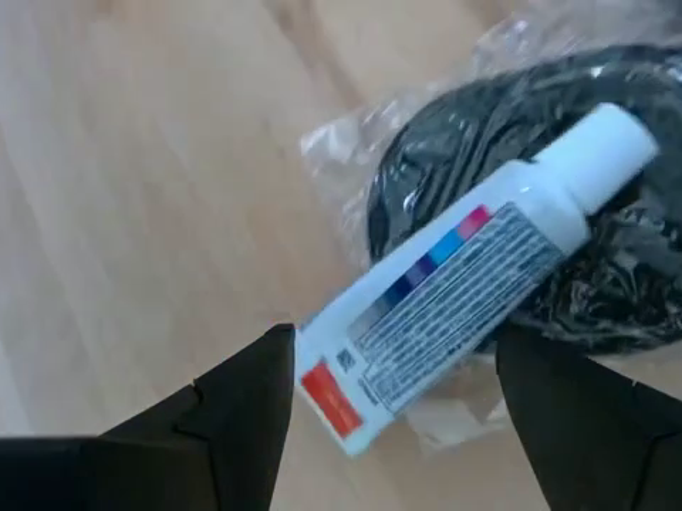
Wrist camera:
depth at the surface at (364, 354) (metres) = 0.107
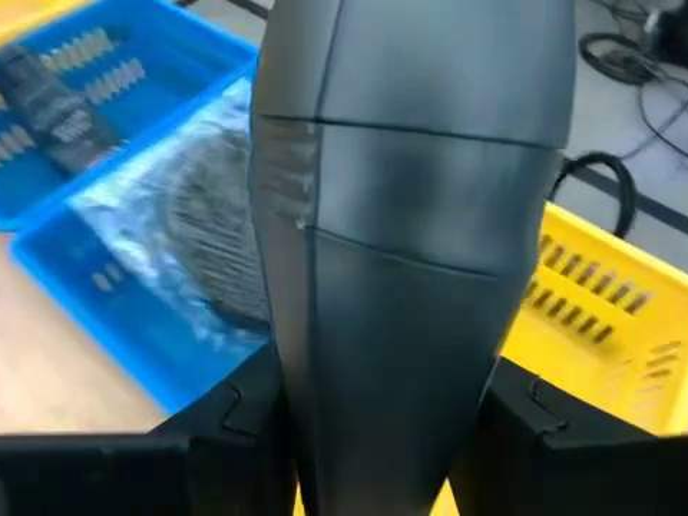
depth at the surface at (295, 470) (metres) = 0.080
